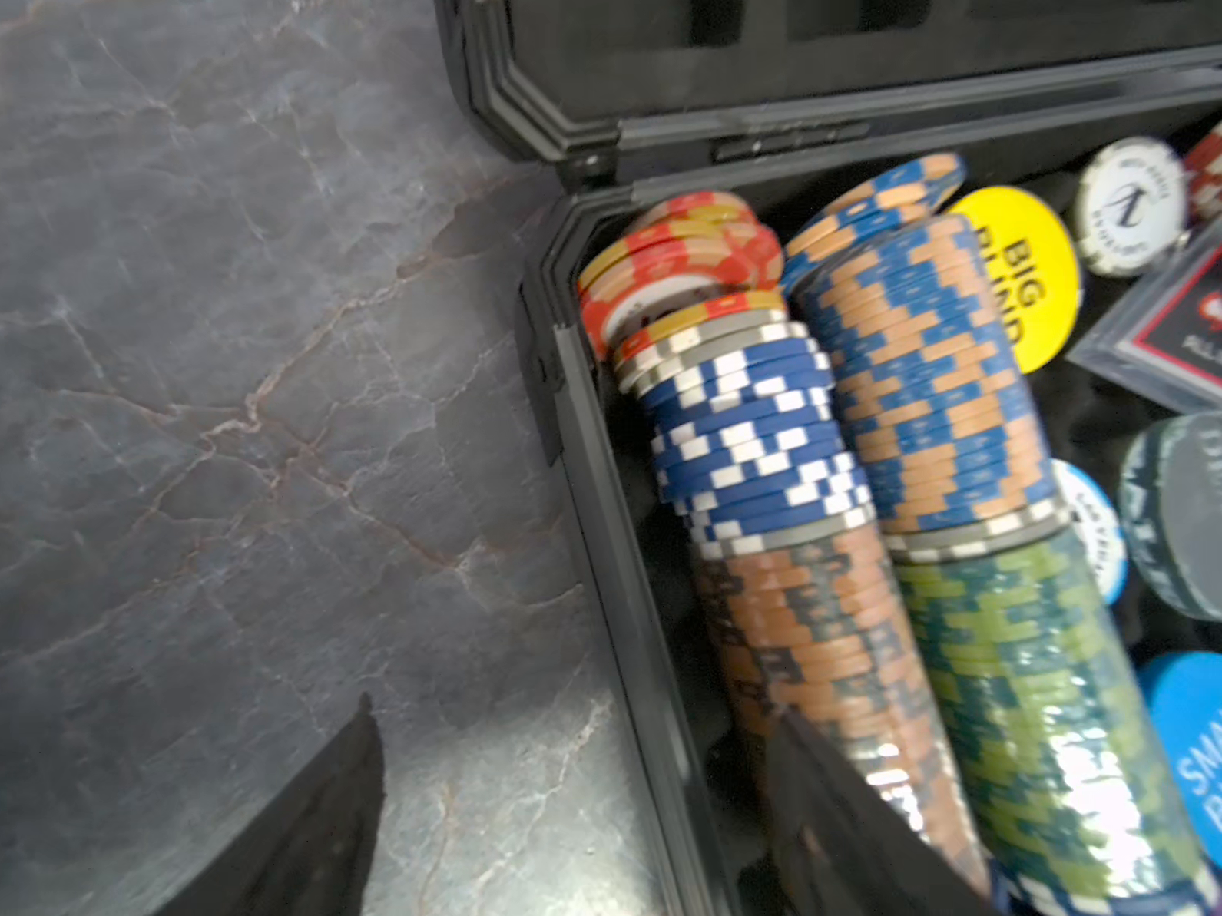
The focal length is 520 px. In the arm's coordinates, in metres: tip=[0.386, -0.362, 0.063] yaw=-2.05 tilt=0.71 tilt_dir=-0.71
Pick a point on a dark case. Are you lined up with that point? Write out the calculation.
Dark case: at (772, 100)
Where the gripper would land if lowered vertically: (531, 694)
Offset right in the picture ≈ 0.046 m
Offset up in the picture ≈ 0.129 m
Picture right, in the arm's axes = (cos(yaw), sin(yaw)) = (cos(-2.05), sin(-2.05)) = (-0.461, -0.887)
Picture up, in the arm's axes = (-sin(yaw), cos(yaw)) = (0.887, -0.461)
Move = offset right × picture right + offset up × picture up = 0.046 × (-0.461, -0.887) + 0.129 × (0.887, -0.461) = (0.093, -0.100) m
New position = tip + move = (0.386, -0.362) + (0.093, -0.100) = (0.479, -0.462) m
Length of the move = √(0.093² + (-0.100)²) = 0.137 m
Lined up (within 0.02 m)? 0.137 ≥ 0.02, so no
